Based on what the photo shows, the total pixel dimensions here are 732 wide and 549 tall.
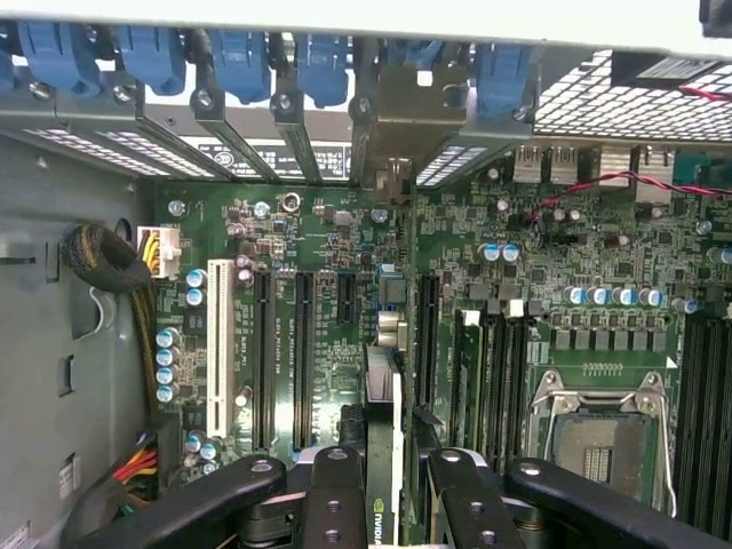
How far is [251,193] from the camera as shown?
0.223 meters

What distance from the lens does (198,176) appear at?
20.8cm

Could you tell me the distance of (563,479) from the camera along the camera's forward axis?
9.3 centimetres

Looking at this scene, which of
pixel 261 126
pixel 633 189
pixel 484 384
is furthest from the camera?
pixel 484 384

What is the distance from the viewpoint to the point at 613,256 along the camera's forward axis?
0.763 feet

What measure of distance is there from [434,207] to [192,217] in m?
0.120

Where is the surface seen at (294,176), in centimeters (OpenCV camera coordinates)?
(-3.4, -4.9, 21.6)

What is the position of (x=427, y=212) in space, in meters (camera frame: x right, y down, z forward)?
(0.031, -0.034, 0.227)

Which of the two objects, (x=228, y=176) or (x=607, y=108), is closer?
(x=607, y=108)

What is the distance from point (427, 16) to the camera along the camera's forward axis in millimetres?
74

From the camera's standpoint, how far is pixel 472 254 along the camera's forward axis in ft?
0.752

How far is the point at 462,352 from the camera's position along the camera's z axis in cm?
23.1

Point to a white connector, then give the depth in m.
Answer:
(159, 247), 0.198 m

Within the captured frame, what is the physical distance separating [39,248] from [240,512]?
11.8cm

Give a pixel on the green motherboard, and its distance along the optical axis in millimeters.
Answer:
(342, 247), 226 millimeters

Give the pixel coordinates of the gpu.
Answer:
(383, 400)

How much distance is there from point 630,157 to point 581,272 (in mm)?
60

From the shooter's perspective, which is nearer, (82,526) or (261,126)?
(261,126)

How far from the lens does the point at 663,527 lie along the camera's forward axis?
7.6cm

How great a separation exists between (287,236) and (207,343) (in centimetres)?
6.7
